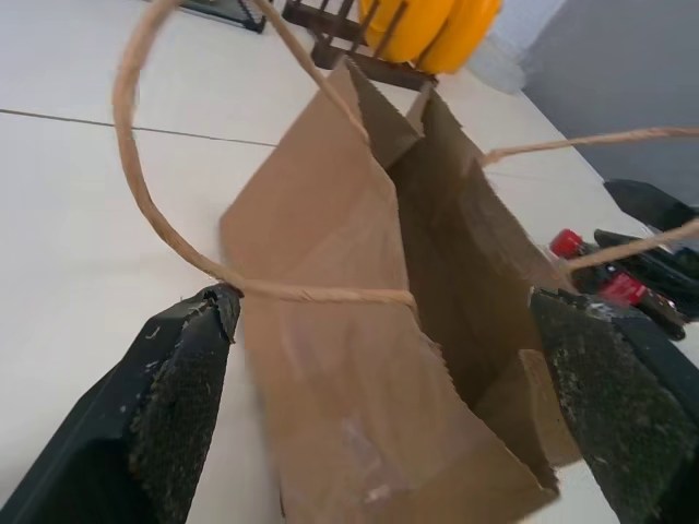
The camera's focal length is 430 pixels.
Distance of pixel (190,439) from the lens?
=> 7.4 cm
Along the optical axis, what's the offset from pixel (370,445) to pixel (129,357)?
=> -7.5 cm
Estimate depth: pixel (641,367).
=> 6.6 cm
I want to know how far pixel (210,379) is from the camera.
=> 8.5 cm
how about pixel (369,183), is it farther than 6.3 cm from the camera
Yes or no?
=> yes
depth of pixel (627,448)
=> 7.0 cm
